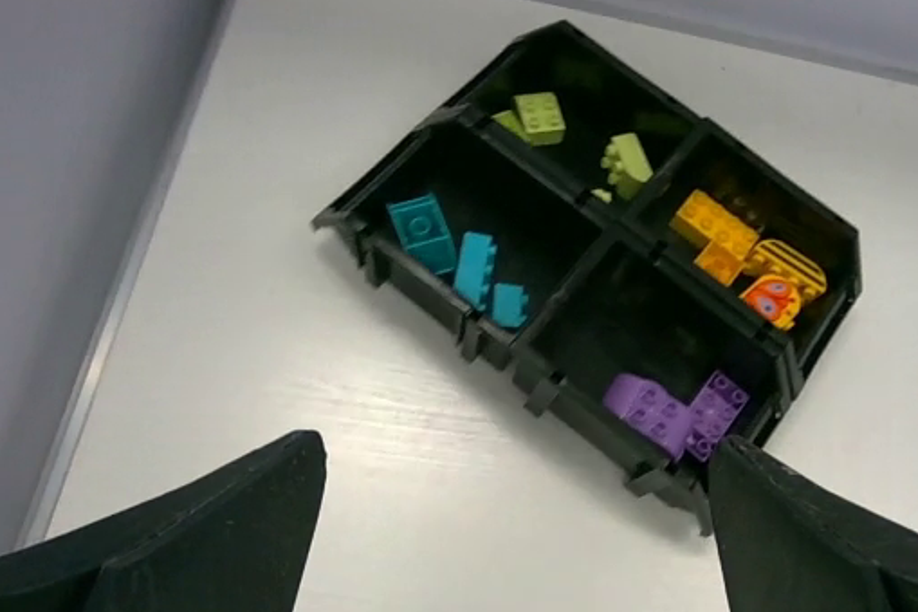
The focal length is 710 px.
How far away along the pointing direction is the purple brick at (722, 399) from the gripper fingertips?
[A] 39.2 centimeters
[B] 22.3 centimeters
[B] 22.3 centimeters
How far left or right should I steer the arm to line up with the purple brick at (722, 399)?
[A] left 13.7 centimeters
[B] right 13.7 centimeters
[B] right 13.7 centimeters
